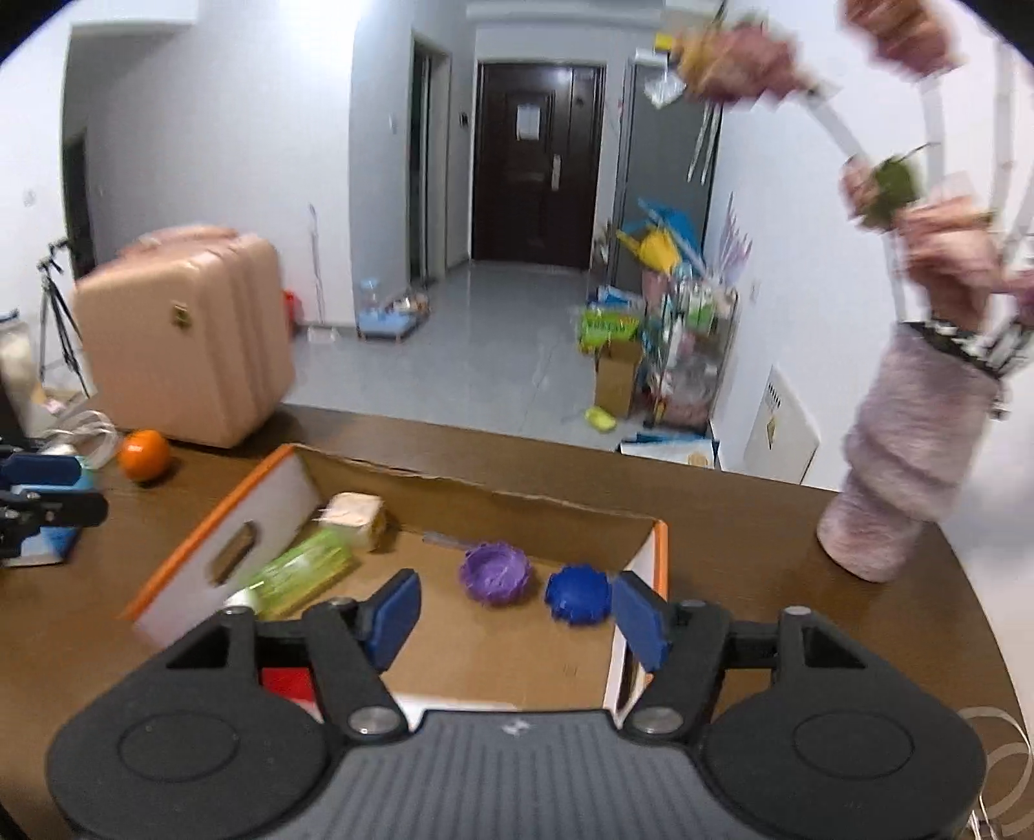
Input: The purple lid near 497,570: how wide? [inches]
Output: 2.0 in.
